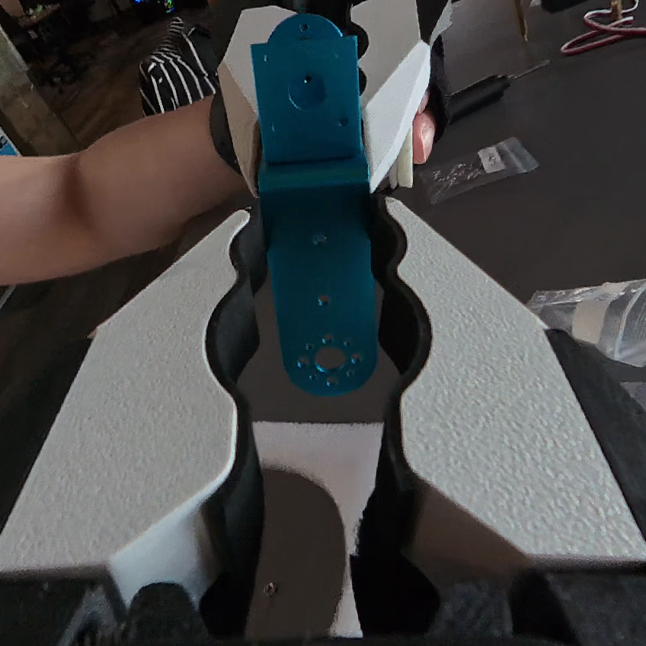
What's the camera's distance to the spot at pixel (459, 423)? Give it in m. Roughly 0.080 m.
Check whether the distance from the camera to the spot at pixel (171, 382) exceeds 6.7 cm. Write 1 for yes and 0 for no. 1
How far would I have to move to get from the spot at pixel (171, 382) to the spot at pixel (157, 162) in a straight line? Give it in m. Roughly 0.354 m.
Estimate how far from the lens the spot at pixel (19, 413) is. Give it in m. Roughly 0.083 m.
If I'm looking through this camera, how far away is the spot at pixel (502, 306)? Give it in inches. Roughly 3.9 in.
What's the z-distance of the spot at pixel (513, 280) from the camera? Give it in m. Roughly 0.266 m.
